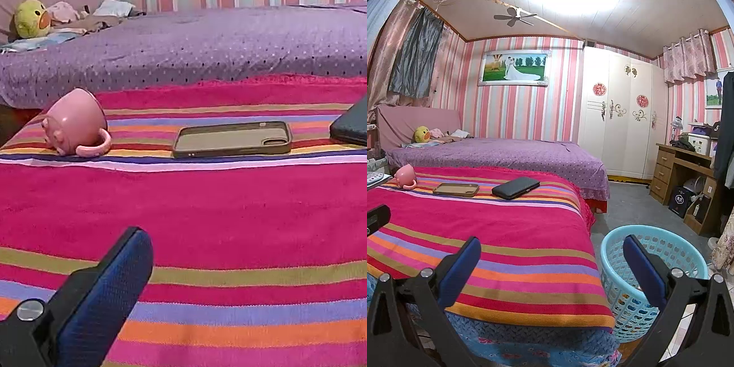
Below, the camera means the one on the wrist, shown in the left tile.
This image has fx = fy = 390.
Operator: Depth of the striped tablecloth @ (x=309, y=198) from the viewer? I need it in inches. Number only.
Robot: 13.8
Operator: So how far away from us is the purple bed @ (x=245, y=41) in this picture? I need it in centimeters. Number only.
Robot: 125.4
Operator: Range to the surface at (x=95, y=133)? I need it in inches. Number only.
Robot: 20.4
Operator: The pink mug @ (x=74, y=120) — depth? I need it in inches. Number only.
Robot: 19.5
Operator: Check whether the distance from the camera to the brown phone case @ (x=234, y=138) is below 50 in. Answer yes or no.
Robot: yes
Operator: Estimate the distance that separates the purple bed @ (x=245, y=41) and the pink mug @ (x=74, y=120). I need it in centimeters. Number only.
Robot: 92.7
